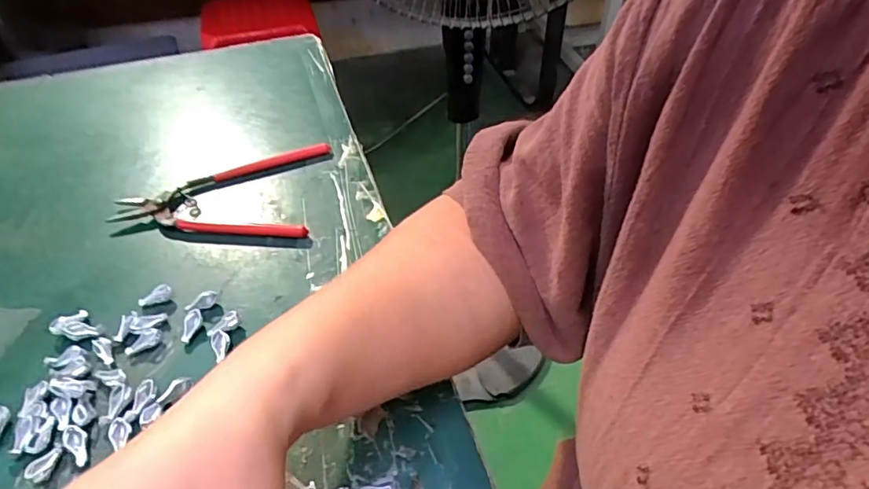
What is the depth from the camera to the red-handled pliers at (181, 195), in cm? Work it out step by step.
Edges: (118, 211), (331, 153)
Physical span across the view ≈ 17.7 cm
Apparent span = sqrt((331 - 118)^2 + (211 - 153)^2) = 221 px
Focal length ≈ 550 px
Distance from the camera = focal length * physical span / apparent span = 550 * 17.7 / 221 = 44.0 cm
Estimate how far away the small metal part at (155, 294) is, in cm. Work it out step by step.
Edges: (138, 300), (172, 293)
Physical span across the view ≈ 2.2 cm
Apparent span = sqrt((172 - 138)^2 + (300 - 293)^2) = 35 px
Distance from the camera = focal length * physical span / apparent span = 550 * 2.2 / 35 = 34.6 cm
